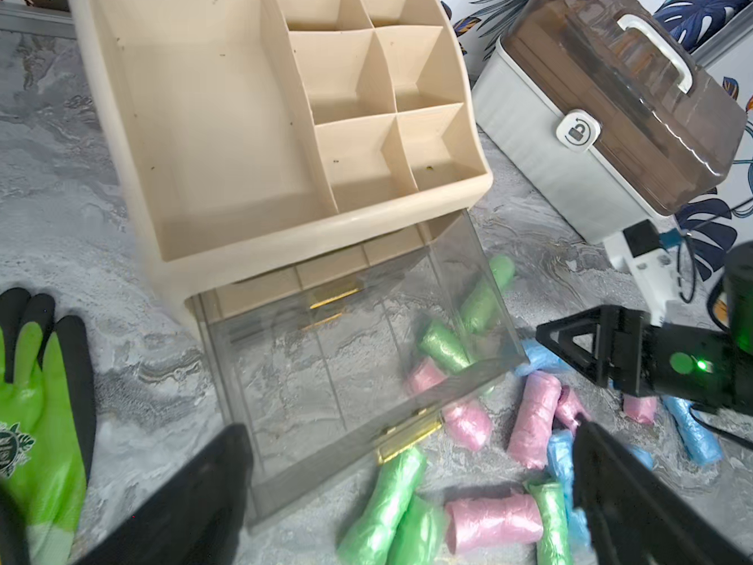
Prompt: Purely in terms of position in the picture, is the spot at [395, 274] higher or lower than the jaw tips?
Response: higher

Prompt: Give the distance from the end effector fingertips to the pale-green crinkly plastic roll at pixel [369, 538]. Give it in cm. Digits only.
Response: 33.2

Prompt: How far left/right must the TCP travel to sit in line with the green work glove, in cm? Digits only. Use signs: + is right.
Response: -32.8

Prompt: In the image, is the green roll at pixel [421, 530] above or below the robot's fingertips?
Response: below

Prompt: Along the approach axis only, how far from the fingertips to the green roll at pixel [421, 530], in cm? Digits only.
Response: 13.7

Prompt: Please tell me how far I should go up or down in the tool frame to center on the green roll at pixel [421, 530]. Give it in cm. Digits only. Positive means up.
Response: -30.8

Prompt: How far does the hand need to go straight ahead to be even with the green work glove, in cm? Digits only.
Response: 16.9

